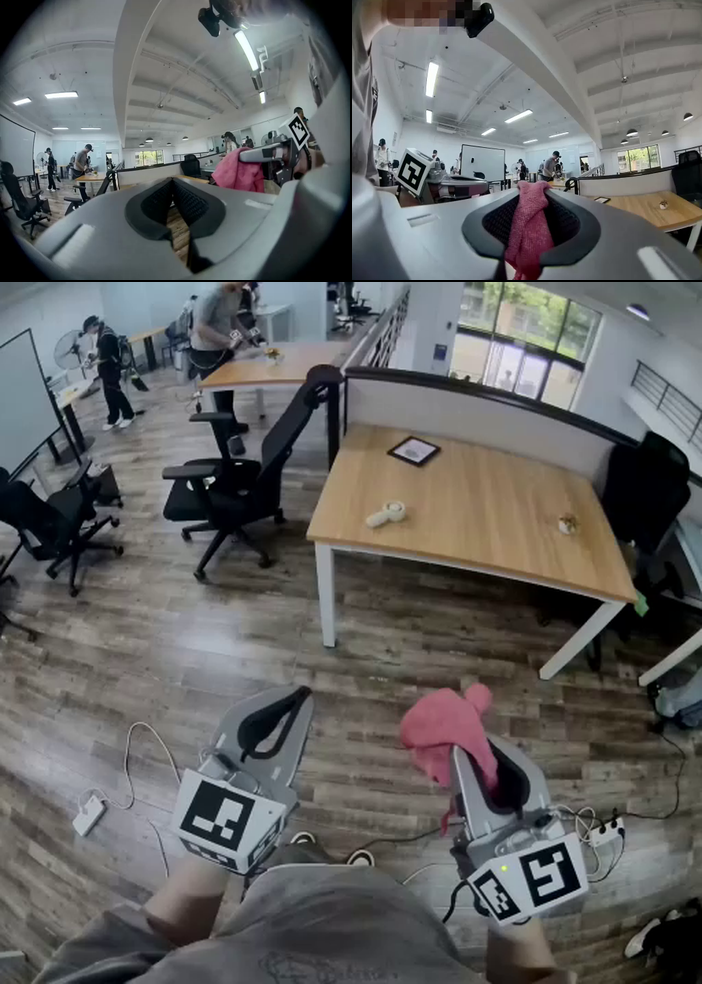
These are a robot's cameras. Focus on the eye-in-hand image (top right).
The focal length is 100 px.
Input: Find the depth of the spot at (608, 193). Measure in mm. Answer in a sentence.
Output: Measured from the camera, the spot at (608, 193) is 1028mm away.
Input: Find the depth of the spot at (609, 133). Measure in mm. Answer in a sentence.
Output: Measured from the camera, the spot at (609, 133) is 5448mm away.
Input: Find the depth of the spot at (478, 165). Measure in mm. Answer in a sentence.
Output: Measured from the camera, the spot at (478, 165) is 2390mm away.
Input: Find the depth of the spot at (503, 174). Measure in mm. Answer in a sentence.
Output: Measured from the camera, the spot at (503, 174) is 2836mm away.
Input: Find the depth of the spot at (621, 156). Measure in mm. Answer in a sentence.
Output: Measured from the camera, the spot at (621, 156) is 4588mm away.
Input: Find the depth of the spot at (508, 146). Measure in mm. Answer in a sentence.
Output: Measured from the camera, the spot at (508, 146) is 6449mm away.
